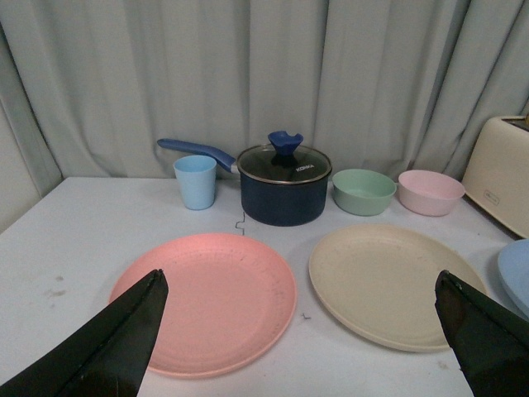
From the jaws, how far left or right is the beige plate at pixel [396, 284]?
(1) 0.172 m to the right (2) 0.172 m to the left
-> 1
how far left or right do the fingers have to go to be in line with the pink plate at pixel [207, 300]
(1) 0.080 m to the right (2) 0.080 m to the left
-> 2
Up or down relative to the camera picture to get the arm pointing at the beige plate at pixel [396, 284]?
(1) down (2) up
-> 1
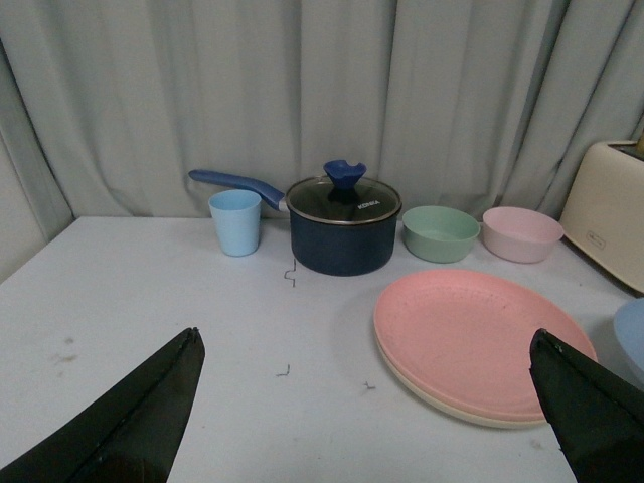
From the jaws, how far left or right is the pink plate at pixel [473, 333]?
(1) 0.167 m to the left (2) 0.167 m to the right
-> 2
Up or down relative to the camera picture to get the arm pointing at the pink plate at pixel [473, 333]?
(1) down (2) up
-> 1
